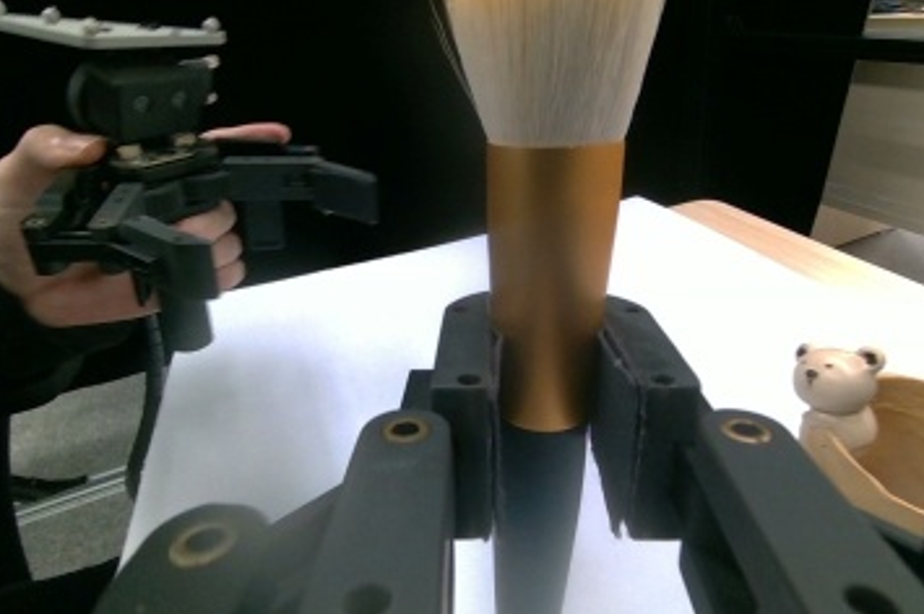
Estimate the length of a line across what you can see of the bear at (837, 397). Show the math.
Actual span ≈ 3.1 cm
Endpoints: (836, 435), (840, 349)
Span in the image = √((840 - 836)² + (435 - 349)²) = 86 px
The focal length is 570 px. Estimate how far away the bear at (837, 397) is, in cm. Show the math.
Distance = focal length · actual span / span in the image = 570 · 3.1 / 86 = 20.5 cm
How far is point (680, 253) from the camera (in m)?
0.515
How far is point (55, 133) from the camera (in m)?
0.249
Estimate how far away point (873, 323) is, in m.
0.389
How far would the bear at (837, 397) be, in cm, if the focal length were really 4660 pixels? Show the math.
Distance = focal length · actual span / span in the image = 4660 · 3.1 / 86 = 168.0 cm
